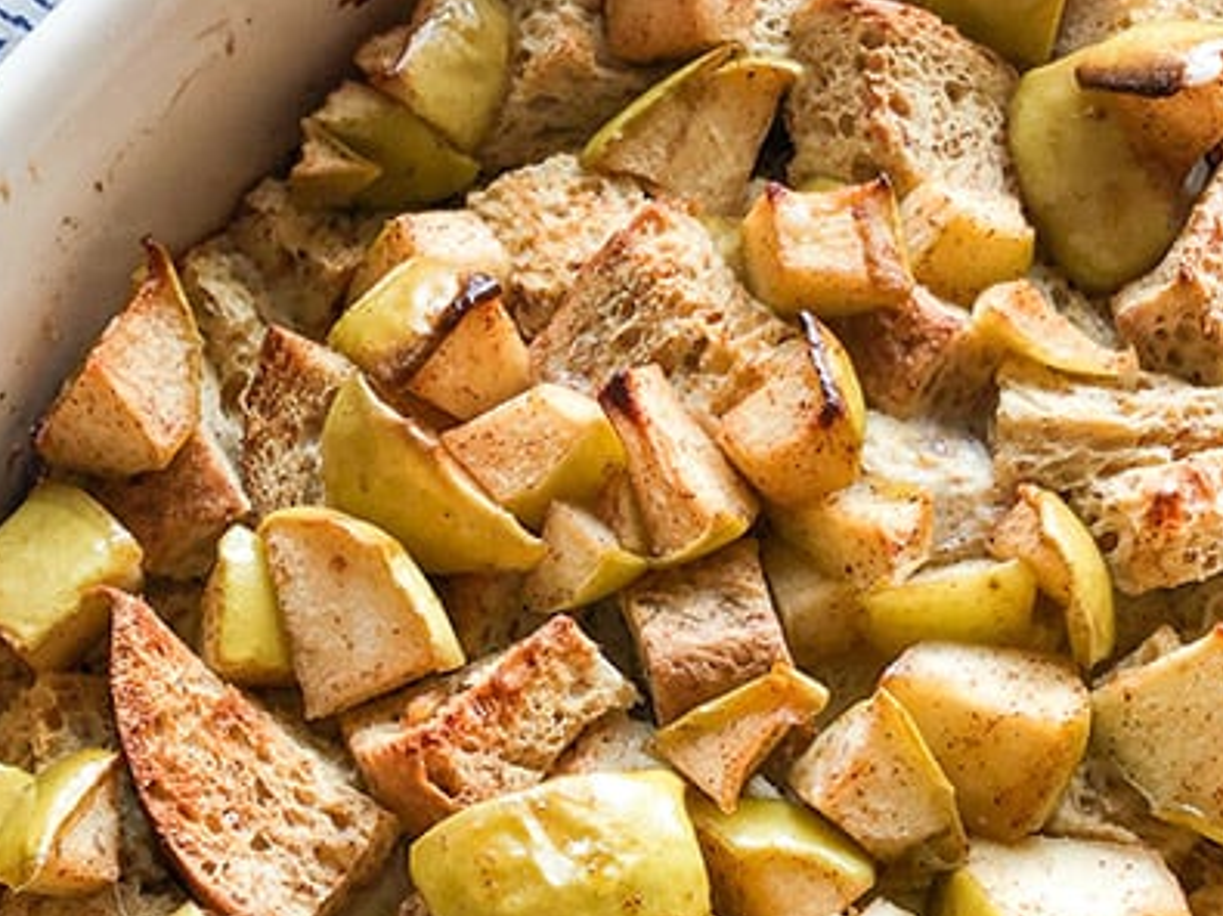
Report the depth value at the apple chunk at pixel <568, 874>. approximately 43.3cm
